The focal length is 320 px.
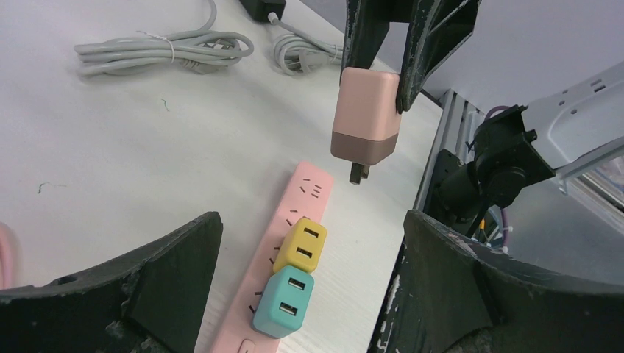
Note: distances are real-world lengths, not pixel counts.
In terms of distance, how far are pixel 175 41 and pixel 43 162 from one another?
173 millimetres

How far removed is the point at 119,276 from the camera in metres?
0.076

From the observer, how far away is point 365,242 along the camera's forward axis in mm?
359

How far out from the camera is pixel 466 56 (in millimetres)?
610

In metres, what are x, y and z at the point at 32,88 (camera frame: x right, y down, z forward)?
(-0.258, -0.081, 0.285)

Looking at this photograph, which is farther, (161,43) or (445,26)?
(161,43)

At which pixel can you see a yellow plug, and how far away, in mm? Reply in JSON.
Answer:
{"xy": [302, 246], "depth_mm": 238}

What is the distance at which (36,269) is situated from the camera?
221 millimetres

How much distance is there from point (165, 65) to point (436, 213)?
1.252 feet

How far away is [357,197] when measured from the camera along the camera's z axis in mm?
389

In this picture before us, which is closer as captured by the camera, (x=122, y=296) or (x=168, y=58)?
(x=122, y=296)

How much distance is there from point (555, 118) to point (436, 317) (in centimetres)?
30.3

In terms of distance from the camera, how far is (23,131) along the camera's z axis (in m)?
0.264

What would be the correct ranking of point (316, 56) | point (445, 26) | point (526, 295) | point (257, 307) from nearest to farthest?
point (526, 295) < point (445, 26) < point (257, 307) < point (316, 56)

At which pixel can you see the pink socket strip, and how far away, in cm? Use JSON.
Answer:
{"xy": [312, 192], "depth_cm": 32.7}

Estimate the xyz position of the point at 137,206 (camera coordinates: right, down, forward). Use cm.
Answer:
(-15.5, 2.5, 27.3)

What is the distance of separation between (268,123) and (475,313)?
33.7 centimetres

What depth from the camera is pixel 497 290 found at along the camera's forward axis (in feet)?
0.242

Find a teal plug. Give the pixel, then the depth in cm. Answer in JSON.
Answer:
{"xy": [284, 301], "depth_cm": 21.0}

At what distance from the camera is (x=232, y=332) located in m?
0.229
